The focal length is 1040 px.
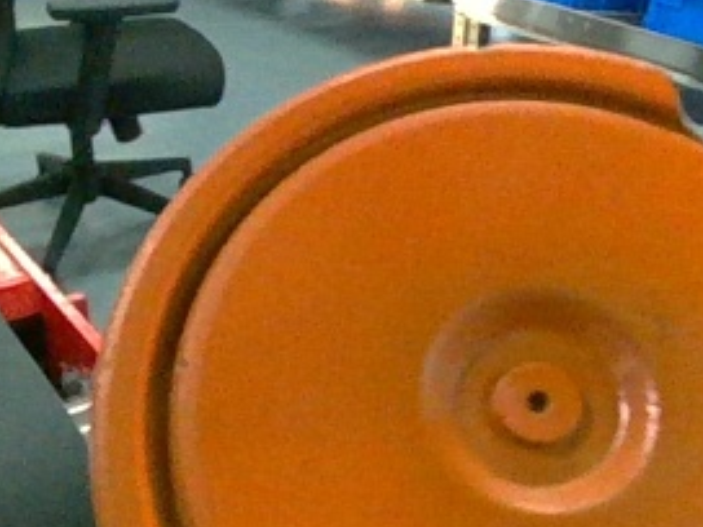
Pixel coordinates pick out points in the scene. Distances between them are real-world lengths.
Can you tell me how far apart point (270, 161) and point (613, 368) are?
0.025 meters

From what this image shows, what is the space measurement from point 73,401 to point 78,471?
4.9cm

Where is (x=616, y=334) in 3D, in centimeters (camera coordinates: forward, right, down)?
(6.6, 1.7, 0.5)

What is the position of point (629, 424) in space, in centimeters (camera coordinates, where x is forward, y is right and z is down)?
(6.6, 1.8, 1.0)

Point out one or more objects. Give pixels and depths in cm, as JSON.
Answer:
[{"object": "orange cap", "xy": [549, 458], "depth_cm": 6.5}]

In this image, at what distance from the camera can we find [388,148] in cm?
6.5

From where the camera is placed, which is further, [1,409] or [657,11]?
[657,11]

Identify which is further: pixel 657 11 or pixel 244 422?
pixel 657 11

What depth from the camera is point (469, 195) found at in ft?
0.213

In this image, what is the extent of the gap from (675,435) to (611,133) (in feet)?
0.064

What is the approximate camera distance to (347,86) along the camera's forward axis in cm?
6.7

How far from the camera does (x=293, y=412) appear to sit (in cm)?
6.5

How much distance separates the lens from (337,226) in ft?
0.212

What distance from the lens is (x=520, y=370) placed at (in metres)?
0.066

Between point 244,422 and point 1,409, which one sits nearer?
point 244,422

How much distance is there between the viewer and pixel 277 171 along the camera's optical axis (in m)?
0.065

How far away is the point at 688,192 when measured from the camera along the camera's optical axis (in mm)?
65
